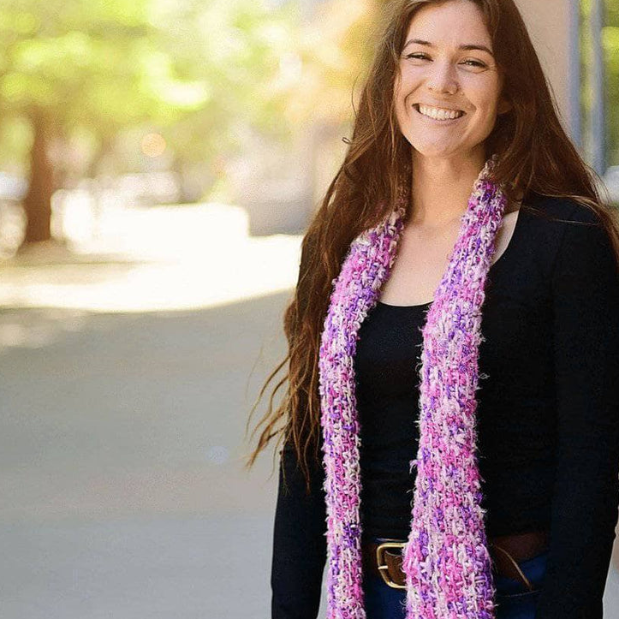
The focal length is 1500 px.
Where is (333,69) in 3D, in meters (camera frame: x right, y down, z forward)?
(0.45, -4.49, 28.10)

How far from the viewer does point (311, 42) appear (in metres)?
29.6

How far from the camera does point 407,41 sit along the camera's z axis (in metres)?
2.45

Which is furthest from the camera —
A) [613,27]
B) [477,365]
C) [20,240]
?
[20,240]

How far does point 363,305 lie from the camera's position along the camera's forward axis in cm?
238

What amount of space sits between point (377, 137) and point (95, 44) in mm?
25283

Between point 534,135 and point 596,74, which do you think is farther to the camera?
point 596,74

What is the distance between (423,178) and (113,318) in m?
15.2

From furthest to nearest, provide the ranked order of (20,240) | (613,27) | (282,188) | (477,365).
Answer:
(282,188) > (20,240) > (613,27) > (477,365)

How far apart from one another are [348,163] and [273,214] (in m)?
35.9

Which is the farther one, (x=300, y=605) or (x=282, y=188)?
(x=282, y=188)

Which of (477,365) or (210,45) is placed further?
(210,45)

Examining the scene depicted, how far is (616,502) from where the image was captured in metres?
2.21

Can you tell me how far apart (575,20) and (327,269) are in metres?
5.84

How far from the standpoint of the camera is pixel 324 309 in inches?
101

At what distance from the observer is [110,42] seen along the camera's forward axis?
90.8ft

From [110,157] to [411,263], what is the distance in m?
77.5

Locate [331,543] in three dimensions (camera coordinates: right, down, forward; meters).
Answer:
(0.03, 0.37, 2.36)

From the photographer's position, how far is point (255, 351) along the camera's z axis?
14428mm

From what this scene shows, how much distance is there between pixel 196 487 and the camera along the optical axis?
26.6ft

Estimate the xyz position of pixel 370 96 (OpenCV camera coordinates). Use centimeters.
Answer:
(10, -37, 257)

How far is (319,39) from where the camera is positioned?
29.3m

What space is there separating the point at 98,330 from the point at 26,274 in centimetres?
957
